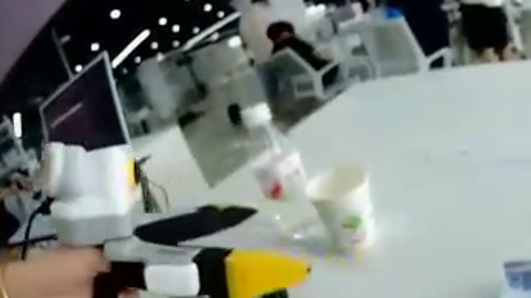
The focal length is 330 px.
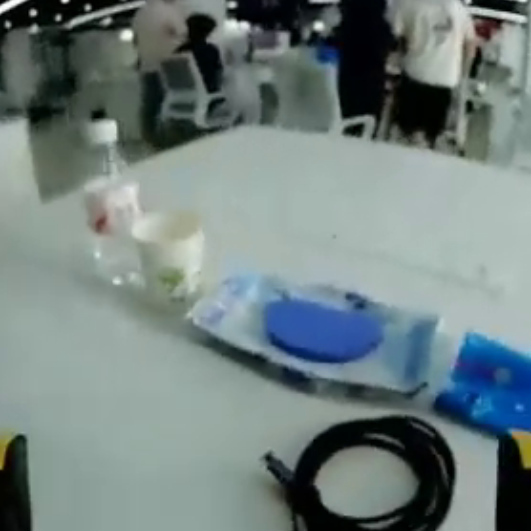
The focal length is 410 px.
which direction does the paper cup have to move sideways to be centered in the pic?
right
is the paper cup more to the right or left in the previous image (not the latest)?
right
